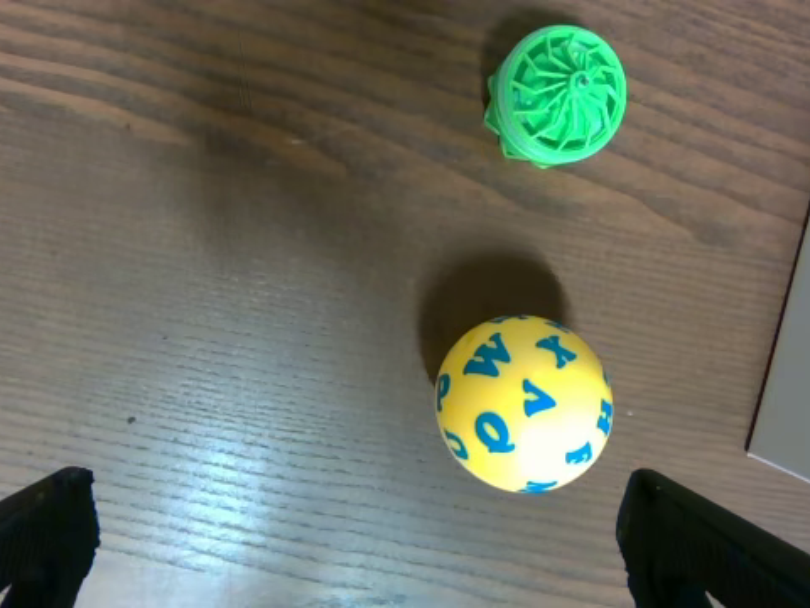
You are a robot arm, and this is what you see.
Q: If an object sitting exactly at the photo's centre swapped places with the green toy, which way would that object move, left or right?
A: right
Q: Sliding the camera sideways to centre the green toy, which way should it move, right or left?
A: right
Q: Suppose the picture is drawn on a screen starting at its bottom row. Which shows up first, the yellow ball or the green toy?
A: the yellow ball
